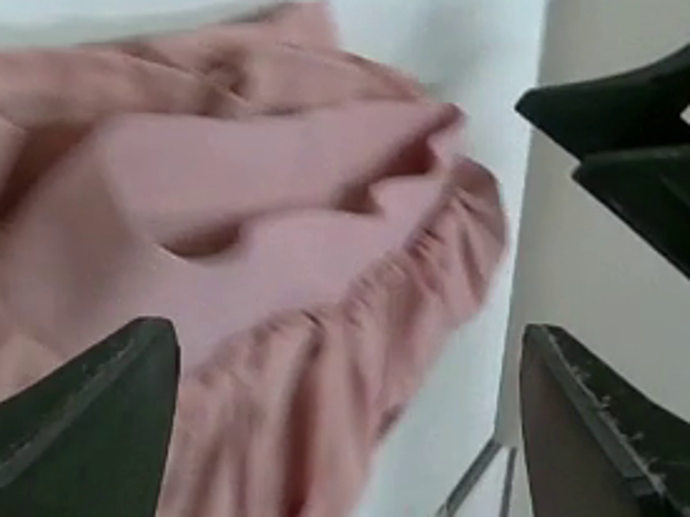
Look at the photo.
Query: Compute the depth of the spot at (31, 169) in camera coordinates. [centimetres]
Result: 26.4 centimetres
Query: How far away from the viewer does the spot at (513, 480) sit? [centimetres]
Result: 95.8 centimetres
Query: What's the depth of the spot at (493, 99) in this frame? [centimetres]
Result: 68.4 centimetres
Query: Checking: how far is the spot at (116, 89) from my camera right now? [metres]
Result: 0.294 metres
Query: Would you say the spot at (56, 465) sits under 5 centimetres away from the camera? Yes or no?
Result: no
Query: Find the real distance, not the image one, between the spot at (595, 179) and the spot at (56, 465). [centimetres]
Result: 35.8 centimetres
